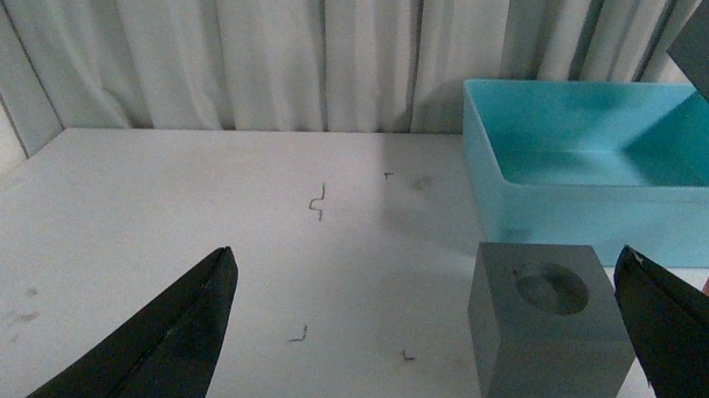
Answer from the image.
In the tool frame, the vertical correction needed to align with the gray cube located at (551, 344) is 179 mm down.
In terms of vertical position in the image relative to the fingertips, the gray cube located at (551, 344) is further down.
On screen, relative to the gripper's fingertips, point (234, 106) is higher.
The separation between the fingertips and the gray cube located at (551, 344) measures 236 mm.
